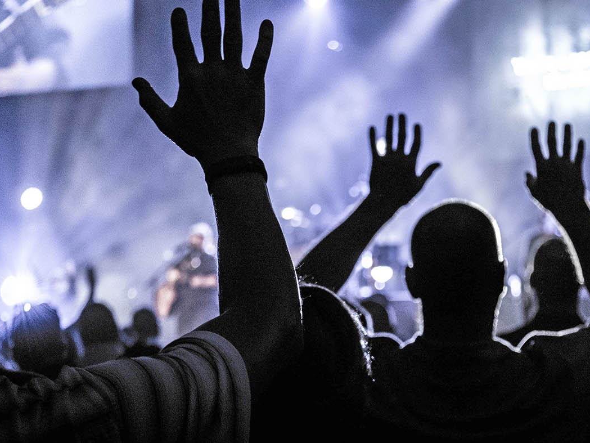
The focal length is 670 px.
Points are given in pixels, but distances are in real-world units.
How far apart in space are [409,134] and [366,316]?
1104 centimetres

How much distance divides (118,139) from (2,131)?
1992mm

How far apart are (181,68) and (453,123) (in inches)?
497

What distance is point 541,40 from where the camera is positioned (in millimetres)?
11712

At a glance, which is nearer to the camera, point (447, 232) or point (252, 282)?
point (252, 282)

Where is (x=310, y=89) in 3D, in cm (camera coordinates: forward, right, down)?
(1343, 32, -265)

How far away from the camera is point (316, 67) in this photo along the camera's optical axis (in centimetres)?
1322

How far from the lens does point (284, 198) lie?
1386cm

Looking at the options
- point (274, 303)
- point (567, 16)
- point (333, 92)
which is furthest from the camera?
point (333, 92)

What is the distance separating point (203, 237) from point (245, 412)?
782 centimetres

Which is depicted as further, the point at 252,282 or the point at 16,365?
the point at 16,365

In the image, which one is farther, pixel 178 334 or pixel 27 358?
pixel 178 334

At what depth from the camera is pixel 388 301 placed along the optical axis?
7801 mm

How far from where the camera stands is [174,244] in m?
12.7

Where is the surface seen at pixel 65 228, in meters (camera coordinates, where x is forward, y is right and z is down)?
(10.95, -3.66, 0.11)

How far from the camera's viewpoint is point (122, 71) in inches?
409

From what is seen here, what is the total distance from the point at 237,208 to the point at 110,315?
325 centimetres

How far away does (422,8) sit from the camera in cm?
1253

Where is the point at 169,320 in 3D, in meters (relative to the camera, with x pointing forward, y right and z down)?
(9.45, -1.75, 1.37)

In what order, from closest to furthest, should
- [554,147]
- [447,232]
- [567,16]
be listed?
1. [447,232]
2. [554,147]
3. [567,16]

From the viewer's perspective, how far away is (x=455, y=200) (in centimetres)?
182

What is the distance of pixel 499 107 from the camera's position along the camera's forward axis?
12.3 metres

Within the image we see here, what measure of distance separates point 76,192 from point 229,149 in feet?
34.9
